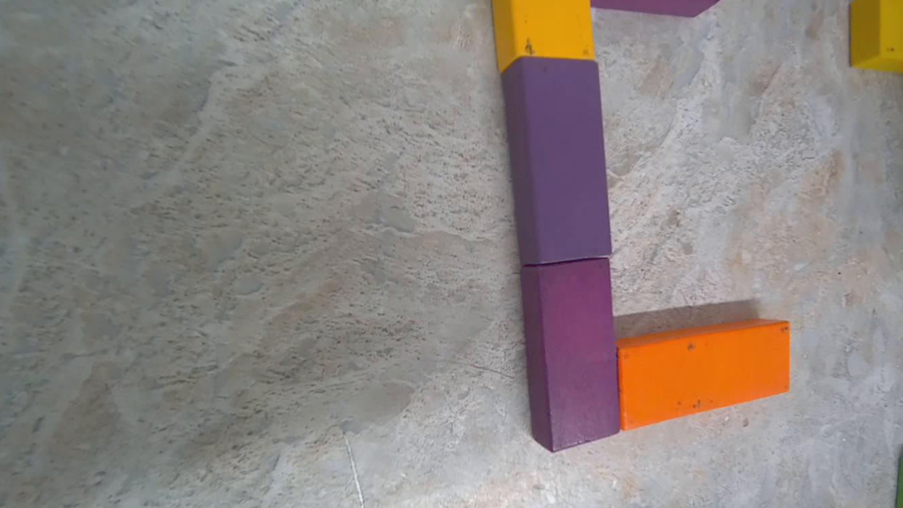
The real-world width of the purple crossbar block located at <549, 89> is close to 31 mm.
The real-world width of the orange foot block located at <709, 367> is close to 30 mm.
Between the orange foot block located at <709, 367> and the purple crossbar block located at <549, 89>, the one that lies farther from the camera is the orange foot block.
